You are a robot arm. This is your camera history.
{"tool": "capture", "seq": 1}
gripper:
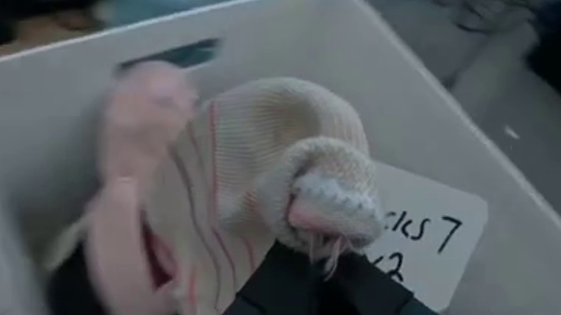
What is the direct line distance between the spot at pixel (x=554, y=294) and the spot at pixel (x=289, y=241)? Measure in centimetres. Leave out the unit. 30.9
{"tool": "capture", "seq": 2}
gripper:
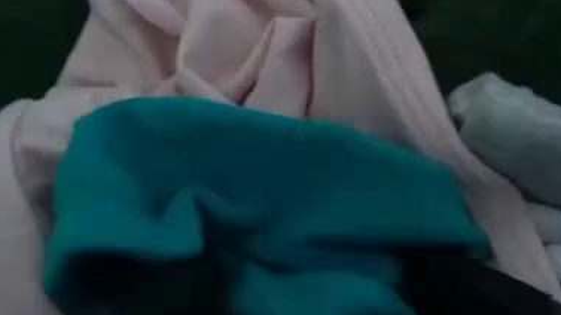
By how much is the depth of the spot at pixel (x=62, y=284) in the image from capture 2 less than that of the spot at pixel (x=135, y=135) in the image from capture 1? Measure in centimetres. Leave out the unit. 22.5
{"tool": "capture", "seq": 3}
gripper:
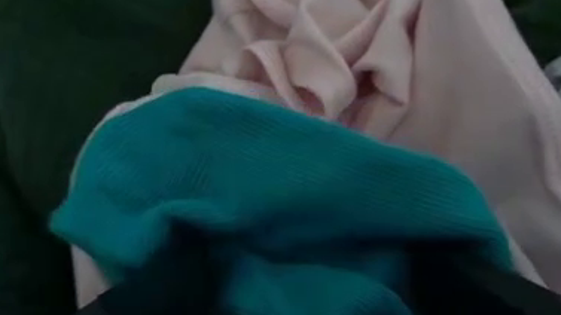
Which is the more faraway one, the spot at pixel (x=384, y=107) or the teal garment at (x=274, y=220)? spot at pixel (x=384, y=107)
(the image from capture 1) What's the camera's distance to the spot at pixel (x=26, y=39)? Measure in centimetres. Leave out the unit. 54.6
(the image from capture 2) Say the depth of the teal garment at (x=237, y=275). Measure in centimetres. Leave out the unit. 9.5
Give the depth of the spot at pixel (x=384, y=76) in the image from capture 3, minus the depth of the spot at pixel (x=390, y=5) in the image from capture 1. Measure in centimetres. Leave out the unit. -205.7
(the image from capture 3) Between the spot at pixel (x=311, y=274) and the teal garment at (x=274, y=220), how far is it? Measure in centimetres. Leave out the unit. 1.3
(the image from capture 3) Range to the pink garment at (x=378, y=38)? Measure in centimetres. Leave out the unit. 12.3
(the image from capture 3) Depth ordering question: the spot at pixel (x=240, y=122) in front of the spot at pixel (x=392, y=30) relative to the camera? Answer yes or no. Yes
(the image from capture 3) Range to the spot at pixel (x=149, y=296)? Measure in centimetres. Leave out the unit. 7.3
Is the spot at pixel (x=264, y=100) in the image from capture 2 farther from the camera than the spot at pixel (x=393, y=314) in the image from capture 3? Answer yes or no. Yes
